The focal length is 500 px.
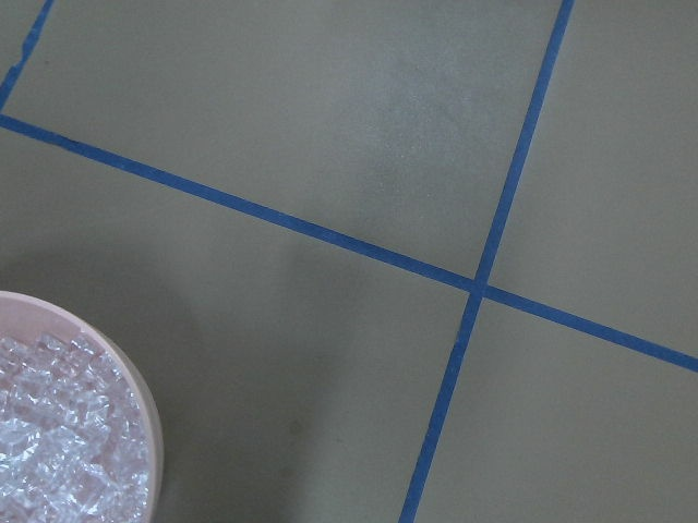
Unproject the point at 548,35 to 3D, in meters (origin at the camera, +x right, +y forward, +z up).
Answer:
(0.166, 0.422, 0.188)

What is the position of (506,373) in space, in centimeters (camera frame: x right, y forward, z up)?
(11.5, 37.2, -8.4)

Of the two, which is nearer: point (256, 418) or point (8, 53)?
point (256, 418)

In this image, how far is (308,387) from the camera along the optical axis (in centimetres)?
36.6

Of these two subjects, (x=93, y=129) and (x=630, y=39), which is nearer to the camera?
(x=93, y=129)

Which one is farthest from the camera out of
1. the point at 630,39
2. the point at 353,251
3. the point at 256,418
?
the point at 630,39

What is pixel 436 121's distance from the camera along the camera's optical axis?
1.328ft

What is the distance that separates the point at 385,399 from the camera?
0.366 meters

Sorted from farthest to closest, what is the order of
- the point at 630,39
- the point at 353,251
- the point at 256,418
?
the point at 630,39
the point at 353,251
the point at 256,418

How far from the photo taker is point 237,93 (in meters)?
0.403

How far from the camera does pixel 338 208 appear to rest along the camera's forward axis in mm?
389

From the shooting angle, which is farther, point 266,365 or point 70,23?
point 70,23

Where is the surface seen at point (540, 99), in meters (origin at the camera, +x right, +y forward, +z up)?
(0.155, 0.412, 0.131)

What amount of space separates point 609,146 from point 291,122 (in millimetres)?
256

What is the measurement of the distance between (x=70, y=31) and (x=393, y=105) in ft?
0.881

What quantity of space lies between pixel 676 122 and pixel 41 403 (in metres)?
0.516

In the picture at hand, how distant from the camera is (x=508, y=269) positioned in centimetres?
38.6

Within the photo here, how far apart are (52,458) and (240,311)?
0.483 ft

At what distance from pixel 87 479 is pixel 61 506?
0.78 inches

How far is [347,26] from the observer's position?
0.417m

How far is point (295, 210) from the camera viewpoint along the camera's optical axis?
0.388 metres

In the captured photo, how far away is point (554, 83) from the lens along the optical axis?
0.415m

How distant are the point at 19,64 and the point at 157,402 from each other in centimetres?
29.0
